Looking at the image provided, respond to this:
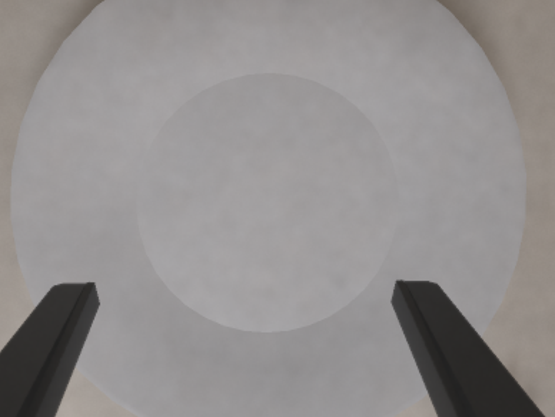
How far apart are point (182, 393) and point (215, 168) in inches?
3.96

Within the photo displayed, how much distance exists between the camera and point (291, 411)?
192mm

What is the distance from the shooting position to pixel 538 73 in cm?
19.4

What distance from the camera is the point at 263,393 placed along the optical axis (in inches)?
7.62

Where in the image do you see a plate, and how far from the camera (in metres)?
(266, 189), 0.188 metres

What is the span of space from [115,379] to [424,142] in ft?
0.548

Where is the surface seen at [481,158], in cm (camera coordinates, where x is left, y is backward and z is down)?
(-8.4, -17.9, -2.1)

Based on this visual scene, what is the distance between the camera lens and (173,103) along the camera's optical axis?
177mm

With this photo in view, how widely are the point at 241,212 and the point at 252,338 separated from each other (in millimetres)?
60

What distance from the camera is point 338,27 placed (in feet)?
0.557

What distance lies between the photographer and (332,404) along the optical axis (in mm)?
193

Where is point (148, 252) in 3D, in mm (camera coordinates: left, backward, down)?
(59, -188, 20)

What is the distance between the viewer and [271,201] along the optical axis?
0.621ft

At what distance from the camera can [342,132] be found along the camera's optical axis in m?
0.187

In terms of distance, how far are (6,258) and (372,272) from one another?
170 millimetres
